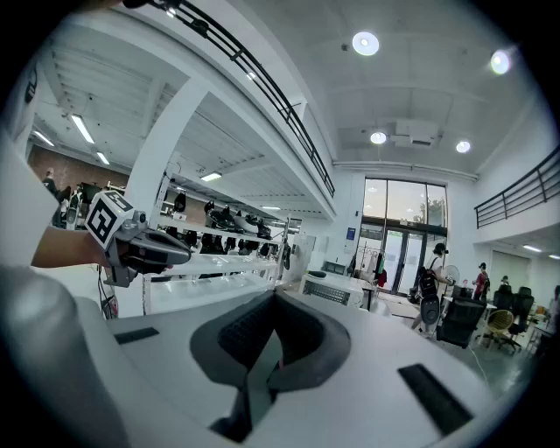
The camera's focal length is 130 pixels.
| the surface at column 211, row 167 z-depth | 2.8 metres |
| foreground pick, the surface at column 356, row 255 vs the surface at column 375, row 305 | The surface at column 375, row 305 |
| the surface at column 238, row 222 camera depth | 1.7 metres |
